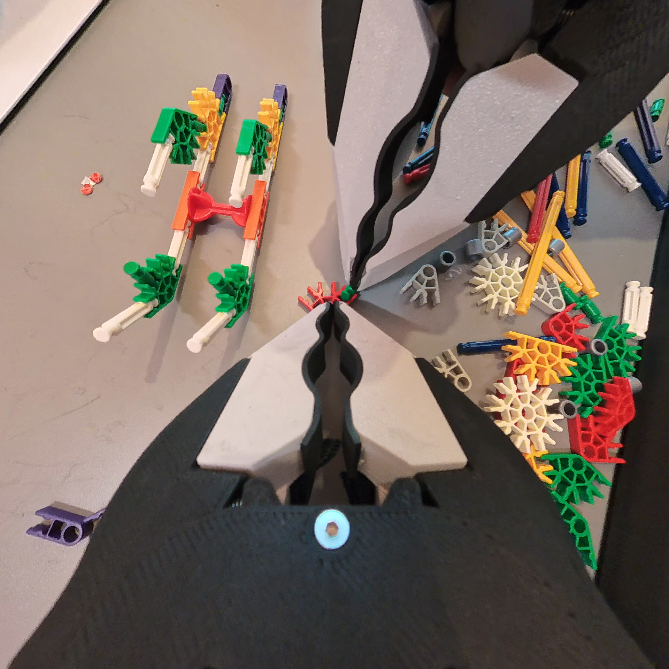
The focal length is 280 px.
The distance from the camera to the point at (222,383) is 8.5 cm.
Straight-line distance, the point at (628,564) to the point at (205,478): 19.5 cm.
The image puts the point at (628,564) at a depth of 13.1 cm.
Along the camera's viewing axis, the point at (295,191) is 17.4 cm out.
